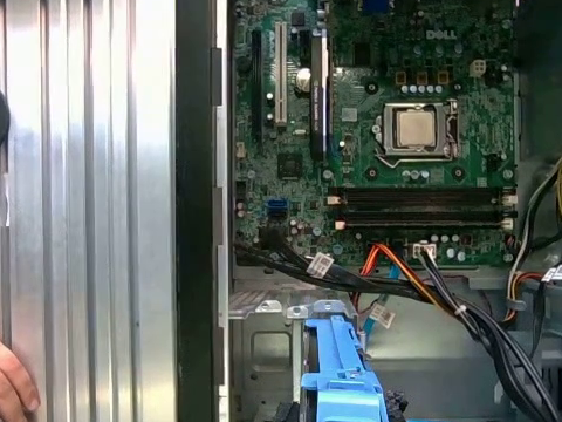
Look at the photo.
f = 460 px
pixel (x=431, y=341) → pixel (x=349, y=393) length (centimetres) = 31.5
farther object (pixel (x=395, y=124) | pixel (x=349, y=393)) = pixel (x=395, y=124)
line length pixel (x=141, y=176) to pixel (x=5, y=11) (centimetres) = 19.8
